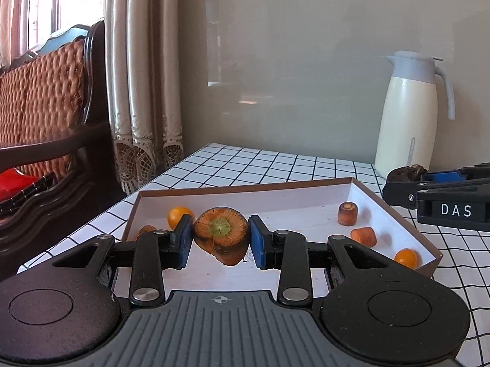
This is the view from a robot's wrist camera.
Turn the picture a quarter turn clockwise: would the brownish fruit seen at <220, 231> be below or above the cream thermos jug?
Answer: above
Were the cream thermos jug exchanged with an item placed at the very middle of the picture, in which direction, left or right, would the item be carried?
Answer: right
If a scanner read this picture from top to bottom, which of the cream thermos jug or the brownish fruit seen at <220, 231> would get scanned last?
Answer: the brownish fruit
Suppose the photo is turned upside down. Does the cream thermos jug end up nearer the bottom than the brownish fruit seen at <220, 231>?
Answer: yes
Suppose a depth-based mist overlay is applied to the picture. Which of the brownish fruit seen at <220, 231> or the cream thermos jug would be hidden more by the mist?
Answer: the cream thermos jug
